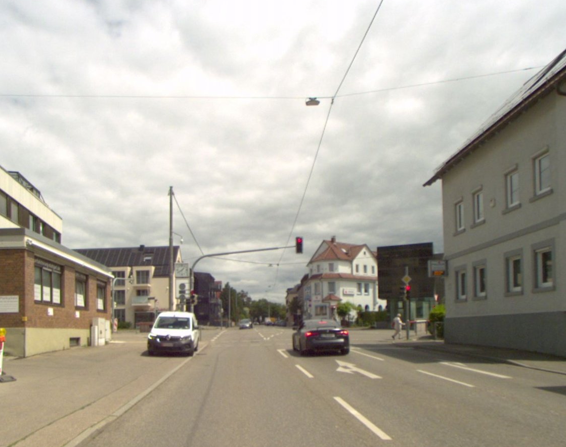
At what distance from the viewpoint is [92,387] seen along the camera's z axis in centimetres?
988

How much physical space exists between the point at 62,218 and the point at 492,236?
35825 millimetres

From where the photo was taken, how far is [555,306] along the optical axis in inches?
610

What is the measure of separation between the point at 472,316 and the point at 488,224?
3.97 meters

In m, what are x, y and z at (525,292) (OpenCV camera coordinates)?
(8.34, 2.55, 17.07)

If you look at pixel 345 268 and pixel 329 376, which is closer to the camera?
pixel 329 376

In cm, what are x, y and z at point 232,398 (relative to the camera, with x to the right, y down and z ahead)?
(-104, 353, 883)

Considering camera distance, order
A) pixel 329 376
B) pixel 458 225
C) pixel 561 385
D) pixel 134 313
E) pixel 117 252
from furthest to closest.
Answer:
pixel 117 252 → pixel 134 313 → pixel 458 225 → pixel 329 376 → pixel 561 385

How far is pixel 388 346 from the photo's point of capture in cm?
2242

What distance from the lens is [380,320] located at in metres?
60.8

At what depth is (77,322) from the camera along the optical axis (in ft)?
65.5

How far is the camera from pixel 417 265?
5494 centimetres

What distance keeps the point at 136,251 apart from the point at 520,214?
60953mm

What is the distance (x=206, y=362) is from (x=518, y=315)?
1135cm

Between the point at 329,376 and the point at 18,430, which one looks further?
the point at 329,376

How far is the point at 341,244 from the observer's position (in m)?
75.2

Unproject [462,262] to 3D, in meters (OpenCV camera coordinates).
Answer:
(7.88, 1.93, 21.94)

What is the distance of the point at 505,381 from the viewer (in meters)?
11.0

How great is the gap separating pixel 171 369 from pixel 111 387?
3654 millimetres

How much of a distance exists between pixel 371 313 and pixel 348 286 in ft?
18.1

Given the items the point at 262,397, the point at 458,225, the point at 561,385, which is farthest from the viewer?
the point at 458,225

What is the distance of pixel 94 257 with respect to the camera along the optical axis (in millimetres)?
68422
